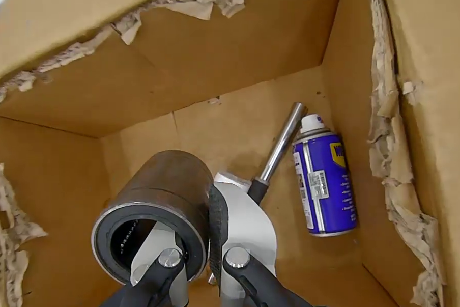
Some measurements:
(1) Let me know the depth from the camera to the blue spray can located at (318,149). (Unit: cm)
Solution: 19.6
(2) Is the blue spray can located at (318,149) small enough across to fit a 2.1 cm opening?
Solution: No.
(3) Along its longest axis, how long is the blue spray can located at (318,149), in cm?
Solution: 10.3
